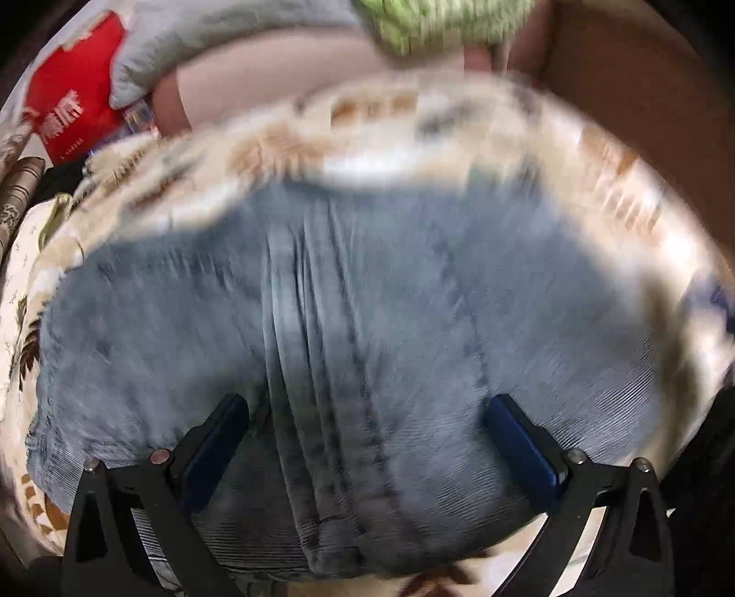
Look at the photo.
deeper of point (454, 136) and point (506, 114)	point (506, 114)
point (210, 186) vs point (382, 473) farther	point (210, 186)
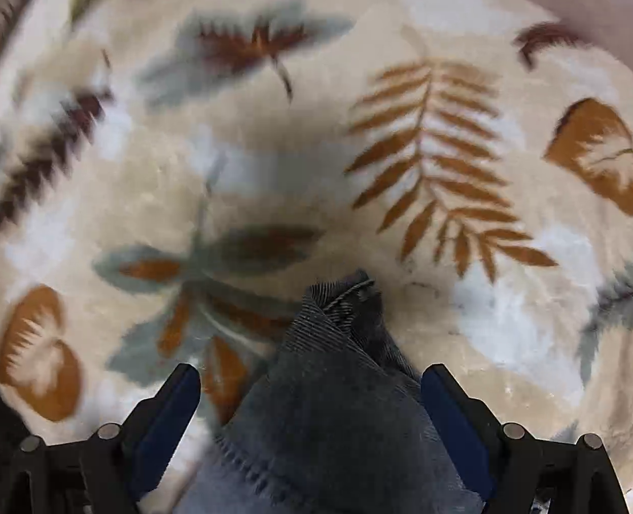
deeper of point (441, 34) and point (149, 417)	point (441, 34)
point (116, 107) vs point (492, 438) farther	point (116, 107)
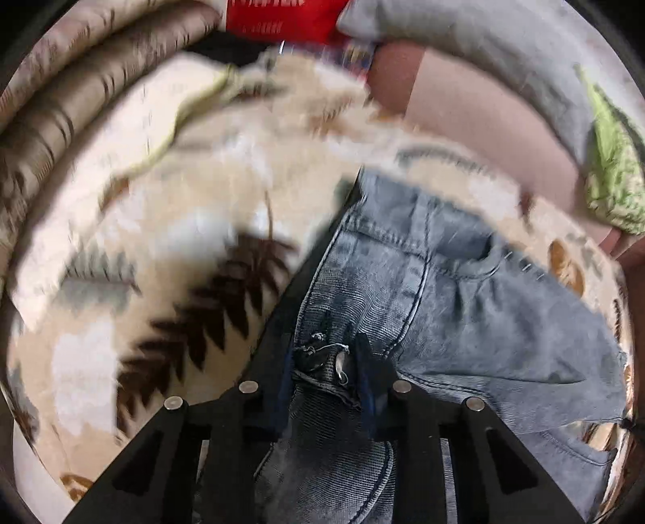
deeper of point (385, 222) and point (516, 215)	point (516, 215)
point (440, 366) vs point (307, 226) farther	point (307, 226)
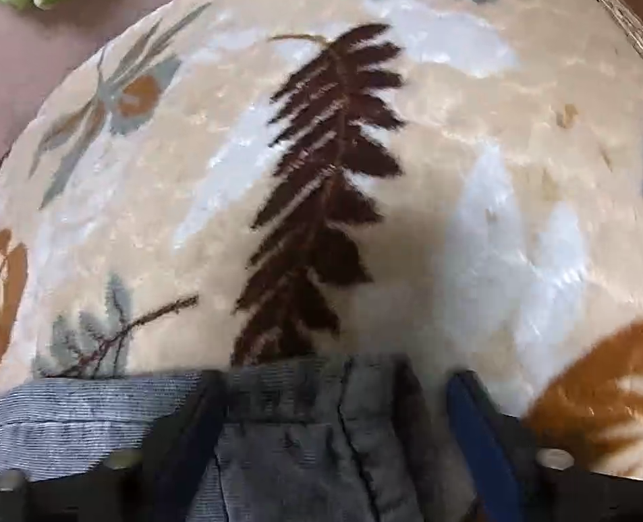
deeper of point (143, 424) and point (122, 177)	point (122, 177)
